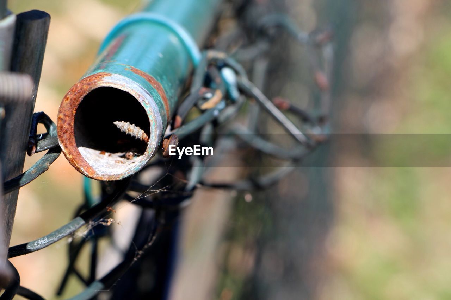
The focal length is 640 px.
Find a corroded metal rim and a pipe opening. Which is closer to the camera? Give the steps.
Corroded metal rim: pixel (69, 125), depth: about 23.4 cm
Pipe opening: pixel (105, 129), depth: about 26.1 cm
Comparison: 23.4 < 26.1
Closer to the camera: corroded metal rim
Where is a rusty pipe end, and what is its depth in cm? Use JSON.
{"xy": [101, 129], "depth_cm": 25.8}
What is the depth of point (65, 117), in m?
0.232
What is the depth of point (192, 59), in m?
0.324
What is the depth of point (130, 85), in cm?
23.2
